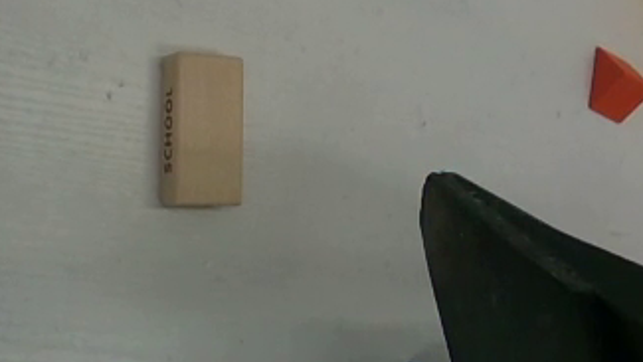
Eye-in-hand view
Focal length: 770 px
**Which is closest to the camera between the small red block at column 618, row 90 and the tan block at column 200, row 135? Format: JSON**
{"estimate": "tan block"}

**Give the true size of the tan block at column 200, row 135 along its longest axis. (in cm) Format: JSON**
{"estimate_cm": 5.8}

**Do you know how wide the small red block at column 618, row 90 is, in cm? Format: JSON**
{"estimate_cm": 3.2}

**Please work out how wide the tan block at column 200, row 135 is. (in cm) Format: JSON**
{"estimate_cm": 3.2}

